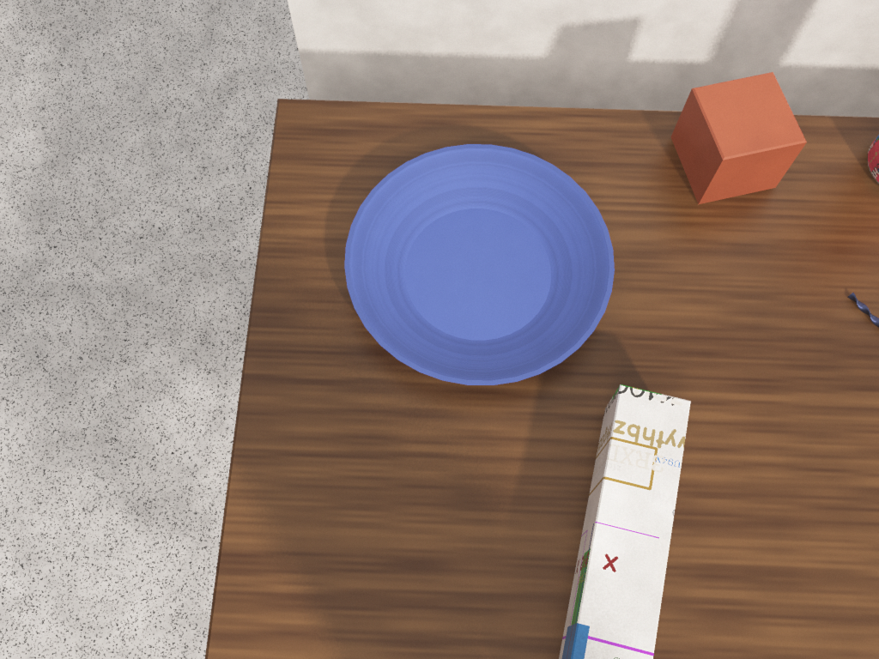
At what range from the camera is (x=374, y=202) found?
533 mm

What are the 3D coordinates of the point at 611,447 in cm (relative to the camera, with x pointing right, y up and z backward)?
(9.0, -6.2, -44.9)

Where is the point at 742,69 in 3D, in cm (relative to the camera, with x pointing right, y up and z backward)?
(25.5, 21.9, -71.8)

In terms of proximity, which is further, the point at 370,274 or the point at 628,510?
the point at 370,274

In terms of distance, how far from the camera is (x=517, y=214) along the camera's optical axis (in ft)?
1.802

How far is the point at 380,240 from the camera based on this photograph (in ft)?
1.747

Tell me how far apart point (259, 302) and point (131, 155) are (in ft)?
3.590

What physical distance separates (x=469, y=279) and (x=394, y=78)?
289mm

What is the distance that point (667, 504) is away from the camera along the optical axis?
0.438 m

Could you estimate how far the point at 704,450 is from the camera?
496 mm

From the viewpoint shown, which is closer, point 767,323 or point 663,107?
point 767,323

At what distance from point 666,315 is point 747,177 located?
10.2 cm

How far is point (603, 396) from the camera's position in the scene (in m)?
0.509

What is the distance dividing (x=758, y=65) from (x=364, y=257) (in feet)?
1.332

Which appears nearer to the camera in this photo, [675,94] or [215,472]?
[675,94]

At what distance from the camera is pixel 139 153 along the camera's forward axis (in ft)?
4.918

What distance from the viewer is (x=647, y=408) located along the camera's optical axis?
457mm
